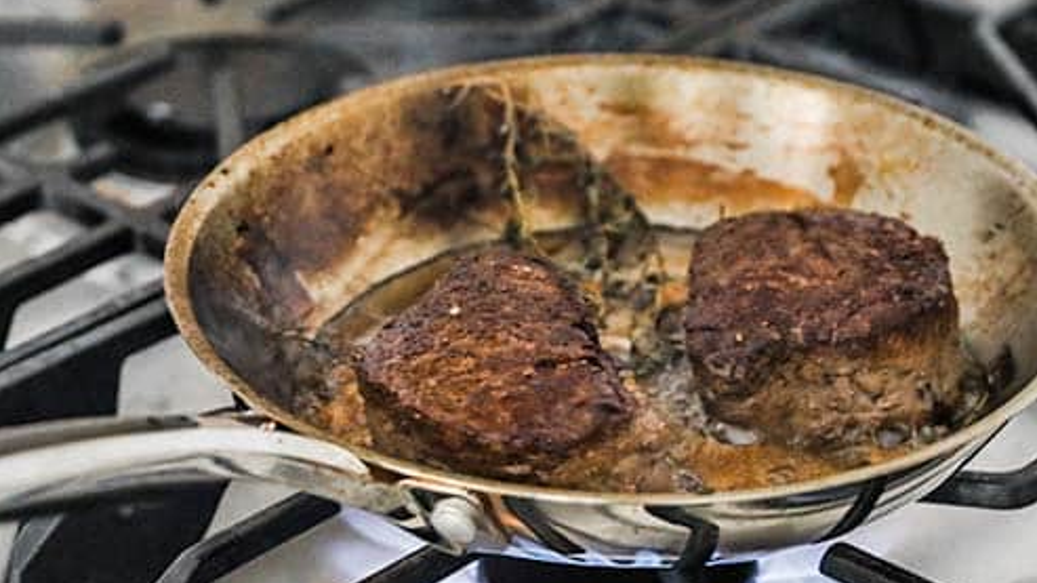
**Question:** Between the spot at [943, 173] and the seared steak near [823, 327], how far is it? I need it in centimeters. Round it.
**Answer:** approx 10 cm

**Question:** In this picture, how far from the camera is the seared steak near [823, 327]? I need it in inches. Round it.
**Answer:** 33 in or so.

